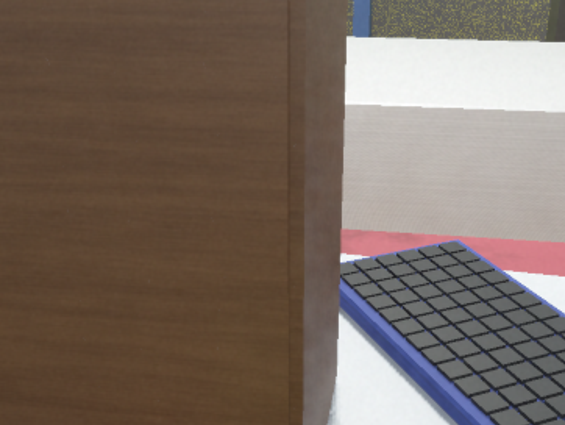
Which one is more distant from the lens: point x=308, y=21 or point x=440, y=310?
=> point x=440, y=310
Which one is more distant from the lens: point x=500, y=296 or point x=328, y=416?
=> point x=500, y=296
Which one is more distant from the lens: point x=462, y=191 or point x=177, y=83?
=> point x=462, y=191
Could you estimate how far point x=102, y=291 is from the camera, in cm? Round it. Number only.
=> 38
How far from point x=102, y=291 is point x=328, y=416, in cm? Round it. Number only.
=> 20
